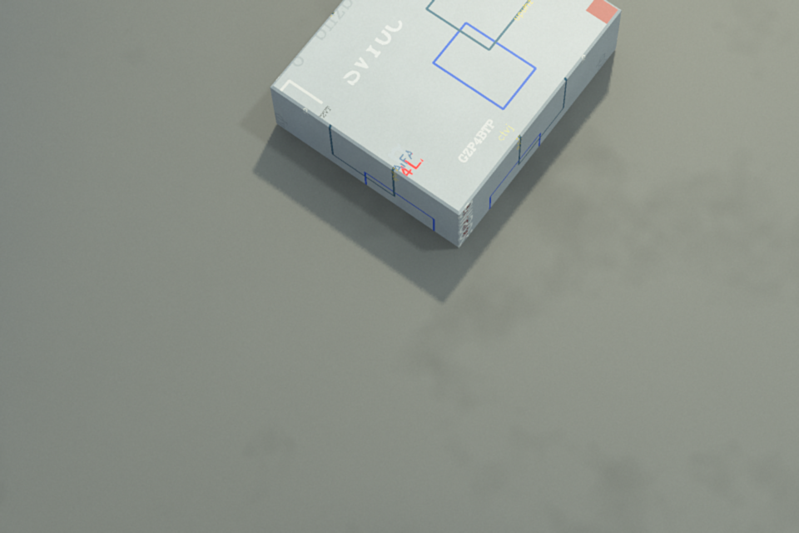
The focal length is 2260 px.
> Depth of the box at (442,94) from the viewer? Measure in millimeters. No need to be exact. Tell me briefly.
Measured from the camera, the box at (442,94) is 695 mm away.
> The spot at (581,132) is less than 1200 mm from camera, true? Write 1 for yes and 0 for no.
1
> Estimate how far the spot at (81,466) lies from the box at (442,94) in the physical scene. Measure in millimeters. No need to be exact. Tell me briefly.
The distance from the box at (442,94) to the spot at (81,466) is 158 mm.
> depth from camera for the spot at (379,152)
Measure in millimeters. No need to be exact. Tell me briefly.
From the lens, the spot at (379,152) is about 688 mm away.
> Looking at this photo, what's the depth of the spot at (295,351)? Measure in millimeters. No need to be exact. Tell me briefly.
The camera is separated from the spot at (295,351) by 696 mm.
